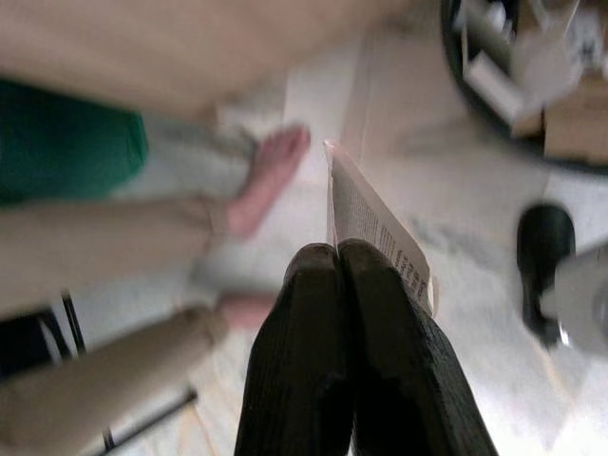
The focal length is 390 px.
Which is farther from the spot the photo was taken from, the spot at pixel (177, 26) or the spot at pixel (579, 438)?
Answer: the spot at pixel (579, 438)
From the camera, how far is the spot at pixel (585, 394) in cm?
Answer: around 55.7 centimeters
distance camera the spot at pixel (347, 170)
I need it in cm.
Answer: around 13.6 centimeters
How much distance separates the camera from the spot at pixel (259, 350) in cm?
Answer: around 6.3 centimeters
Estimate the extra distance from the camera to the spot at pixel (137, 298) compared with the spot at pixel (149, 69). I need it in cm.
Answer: around 40.2 centimeters
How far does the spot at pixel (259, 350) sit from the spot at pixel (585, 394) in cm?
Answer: around 69.0 centimeters
